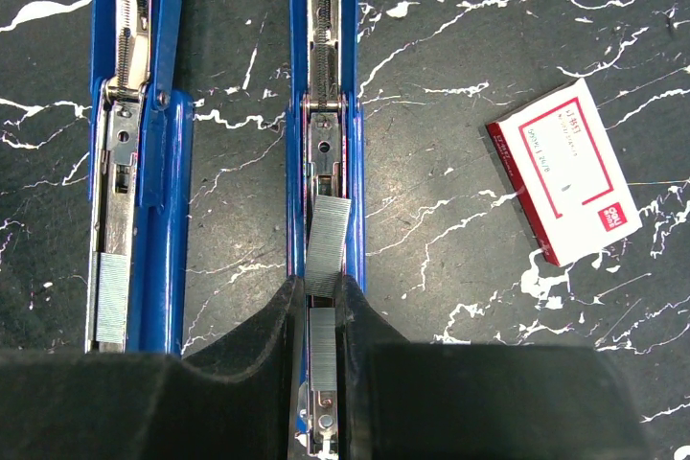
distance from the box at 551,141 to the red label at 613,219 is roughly 0.044 m
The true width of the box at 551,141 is 0.041 m.
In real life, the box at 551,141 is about 0.068 m long.
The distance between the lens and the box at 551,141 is 0.168 m.
